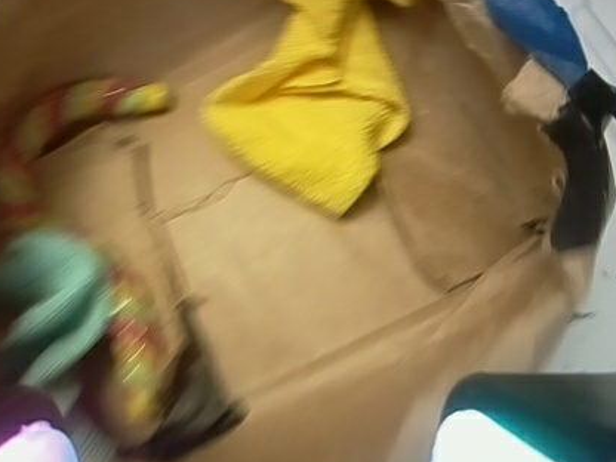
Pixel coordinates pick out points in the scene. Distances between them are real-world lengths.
[INFO] the point at (385, 206) distance from the point at (353, 116): 43mm.
[INFO] camera-to-point at (442, 250) distance: 222mm.
[INFO] brown paper enclosure (x, y): (279, 330)
[INFO] depth reading for the teal cloth: 185mm.
[INFO] the yellow cloth at (323, 85) z-depth: 223mm.
